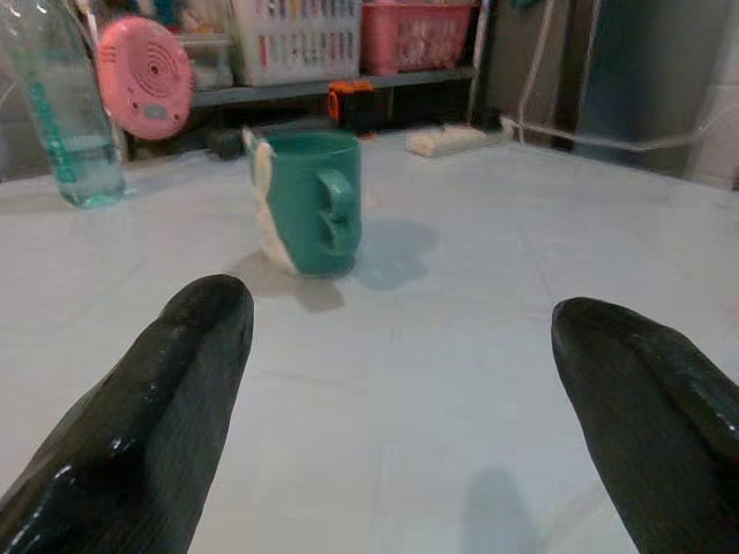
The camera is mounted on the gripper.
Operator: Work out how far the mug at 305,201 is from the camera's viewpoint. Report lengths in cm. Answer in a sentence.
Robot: The camera is 30.4 cm from the mug at 305,201.
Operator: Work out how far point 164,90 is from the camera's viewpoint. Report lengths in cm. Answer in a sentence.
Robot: The camera is 62.0 cm from point 164,90.
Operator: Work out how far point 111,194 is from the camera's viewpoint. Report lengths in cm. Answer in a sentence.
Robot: The camera is 50.6 cm from point 111,194.
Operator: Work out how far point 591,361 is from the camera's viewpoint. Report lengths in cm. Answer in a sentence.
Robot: The camera is 8.4 cm from point 591,361.
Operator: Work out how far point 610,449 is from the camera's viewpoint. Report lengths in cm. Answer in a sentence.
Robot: The camera is 7.8 cm from point 610,449.
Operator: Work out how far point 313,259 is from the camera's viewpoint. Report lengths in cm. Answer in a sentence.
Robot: The camera is 32.5 cm from point 313,259.
